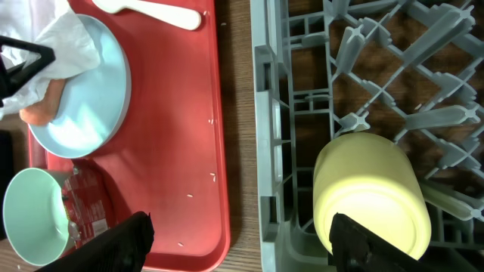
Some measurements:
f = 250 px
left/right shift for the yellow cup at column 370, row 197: right: 68 mm
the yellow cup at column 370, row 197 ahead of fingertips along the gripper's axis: 31 mm
